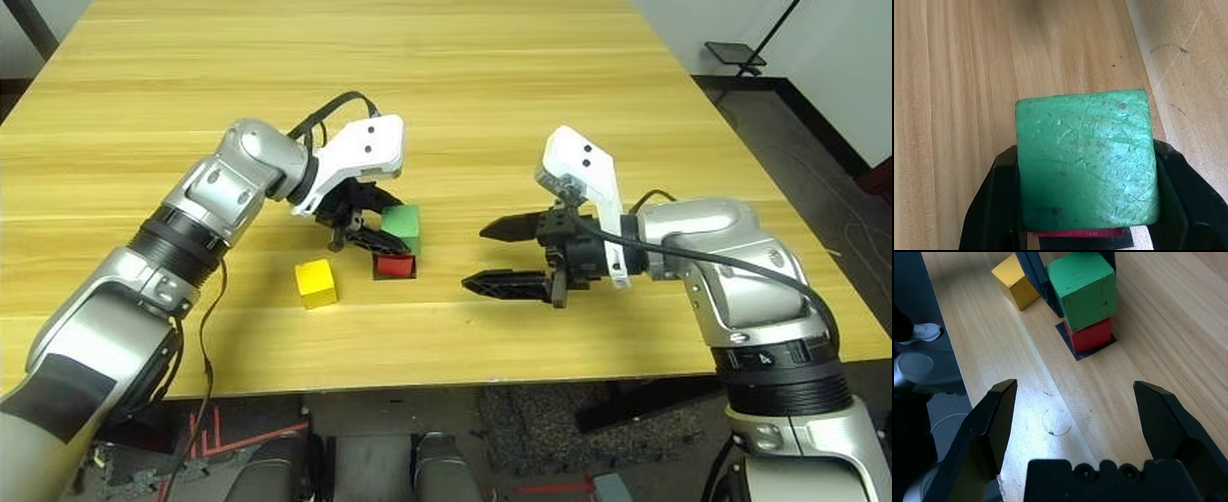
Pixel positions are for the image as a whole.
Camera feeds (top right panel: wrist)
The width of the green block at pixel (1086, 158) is 4.0cm.
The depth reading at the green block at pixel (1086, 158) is 9.8cm.
